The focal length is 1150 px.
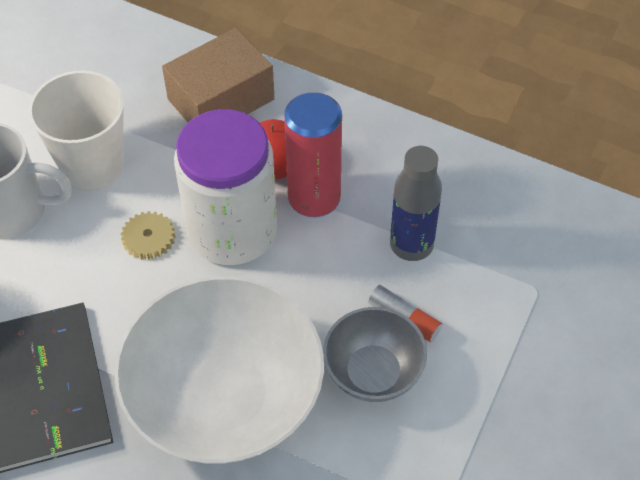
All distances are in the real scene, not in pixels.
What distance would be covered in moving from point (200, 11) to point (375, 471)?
1766 mm

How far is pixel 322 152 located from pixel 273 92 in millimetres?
189

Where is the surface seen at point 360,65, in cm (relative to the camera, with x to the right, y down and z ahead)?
(8.8, -37.8, 248.5)

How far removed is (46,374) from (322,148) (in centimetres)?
32.2

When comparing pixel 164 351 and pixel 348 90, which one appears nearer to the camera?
pixel 164 351

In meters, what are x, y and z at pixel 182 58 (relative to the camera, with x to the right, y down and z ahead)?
(-0.143, -0.188, 1.192)

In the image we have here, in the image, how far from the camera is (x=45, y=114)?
1131 millimetres

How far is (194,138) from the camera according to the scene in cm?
102.4

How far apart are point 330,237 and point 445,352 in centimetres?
16.6

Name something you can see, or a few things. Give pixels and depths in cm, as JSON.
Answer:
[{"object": "can", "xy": [313, 153], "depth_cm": 105.4}, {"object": "cup", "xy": [78, 118], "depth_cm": 116.7}]

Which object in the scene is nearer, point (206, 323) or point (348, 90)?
point (206, 323)

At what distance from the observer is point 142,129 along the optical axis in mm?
1209

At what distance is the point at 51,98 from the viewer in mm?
1132

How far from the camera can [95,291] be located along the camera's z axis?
43.16 inches

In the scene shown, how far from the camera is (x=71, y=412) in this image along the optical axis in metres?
1.01

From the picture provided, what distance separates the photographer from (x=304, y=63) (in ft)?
8.17

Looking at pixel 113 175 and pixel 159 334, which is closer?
pixel 159 334

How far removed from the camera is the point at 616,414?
1.02 m
